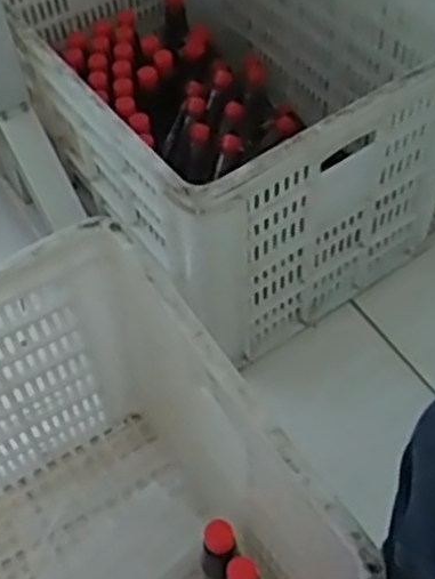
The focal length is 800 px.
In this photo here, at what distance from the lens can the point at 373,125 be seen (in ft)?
2.794

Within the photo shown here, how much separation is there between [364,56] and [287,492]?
67.4 centimetres

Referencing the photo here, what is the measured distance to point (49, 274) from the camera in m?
0.743

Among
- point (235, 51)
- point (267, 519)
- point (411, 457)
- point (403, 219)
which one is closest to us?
point (411, 457)

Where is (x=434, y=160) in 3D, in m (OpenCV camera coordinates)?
(0.272, -0.162, 1.023)

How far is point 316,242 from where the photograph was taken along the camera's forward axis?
3.191ft

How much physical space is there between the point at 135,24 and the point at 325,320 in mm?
563

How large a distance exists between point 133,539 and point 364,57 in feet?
2.259

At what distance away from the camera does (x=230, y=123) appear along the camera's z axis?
124.9 cm

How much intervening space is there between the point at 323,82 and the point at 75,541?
73.9cm

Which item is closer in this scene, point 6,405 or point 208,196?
point 208,196

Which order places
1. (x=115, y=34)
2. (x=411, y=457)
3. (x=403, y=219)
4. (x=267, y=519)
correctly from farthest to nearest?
(x=115, y=34)
(x=403, y=219)
(x=267, y=519)
(x=411, y=457)

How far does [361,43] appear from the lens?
3.541 ft

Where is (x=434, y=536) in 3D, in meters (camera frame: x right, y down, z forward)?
(0.132, 0.151, 0.495)

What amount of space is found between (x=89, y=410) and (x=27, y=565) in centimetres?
19.2

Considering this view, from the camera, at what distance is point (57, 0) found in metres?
1.194

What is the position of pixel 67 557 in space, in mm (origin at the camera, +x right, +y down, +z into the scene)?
(-171, 306, 902)

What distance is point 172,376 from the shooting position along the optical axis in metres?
0.775

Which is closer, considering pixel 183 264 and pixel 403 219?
pixel 183 264

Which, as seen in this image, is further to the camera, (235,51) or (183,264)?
(235,51)

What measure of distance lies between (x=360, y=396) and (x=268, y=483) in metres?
0.406

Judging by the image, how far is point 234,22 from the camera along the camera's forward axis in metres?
1.307

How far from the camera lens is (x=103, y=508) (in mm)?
936
